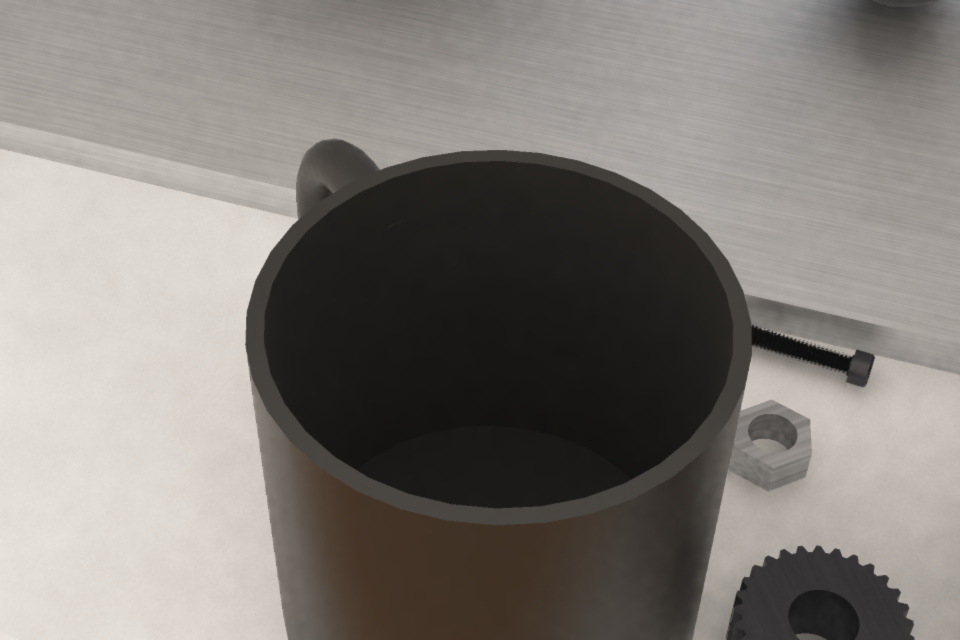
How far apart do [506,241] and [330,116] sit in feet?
0.377

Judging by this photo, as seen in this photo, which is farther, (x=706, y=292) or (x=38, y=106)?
(x=38, y=106)

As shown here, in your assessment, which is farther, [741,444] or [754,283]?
[754,283]

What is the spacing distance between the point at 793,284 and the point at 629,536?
136mm

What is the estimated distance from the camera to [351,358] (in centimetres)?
31.2

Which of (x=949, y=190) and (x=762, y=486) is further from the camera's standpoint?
(x=949, y=190)

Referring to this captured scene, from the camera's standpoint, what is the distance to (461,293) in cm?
31.5

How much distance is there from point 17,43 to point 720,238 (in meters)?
0.191

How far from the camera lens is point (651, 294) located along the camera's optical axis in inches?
11.69

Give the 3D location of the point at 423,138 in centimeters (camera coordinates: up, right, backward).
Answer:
(4.5, -1.4, -40.0)

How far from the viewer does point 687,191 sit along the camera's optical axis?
389 mm

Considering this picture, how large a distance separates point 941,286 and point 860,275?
1.8cm

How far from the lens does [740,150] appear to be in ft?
1.309

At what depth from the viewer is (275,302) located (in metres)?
0.273

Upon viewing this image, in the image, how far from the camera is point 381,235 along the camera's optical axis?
0.295m

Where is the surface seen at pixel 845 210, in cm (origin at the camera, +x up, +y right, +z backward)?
(2.6, 8.7, -38.5)

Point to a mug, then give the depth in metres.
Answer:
[492,400], 0.340 metres

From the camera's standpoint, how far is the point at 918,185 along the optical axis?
1.283 feet
